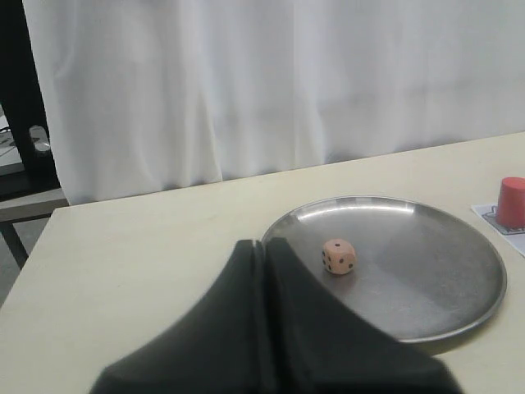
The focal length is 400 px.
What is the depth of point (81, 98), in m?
0.598
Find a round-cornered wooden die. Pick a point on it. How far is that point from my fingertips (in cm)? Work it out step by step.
Where the fingertips would meet: at (266, 286), depth ≈ 12.0 cm
Round-cornered wooden die: at (340, 258), depth ≈ 42.6 cm
Ahead = object depth - fingertip depth = 42.6 - 12.0 = 30.6 cm
Right of the fingertips ≈ 8.2 cm
Down from the fingertips ≈ 5.3 cm
Distance = √(ahead² + right² + down²) = √(30.6² + 8.2² + 5.3²) = 32.1 cm
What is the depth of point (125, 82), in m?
0.598
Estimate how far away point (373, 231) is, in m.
0.505
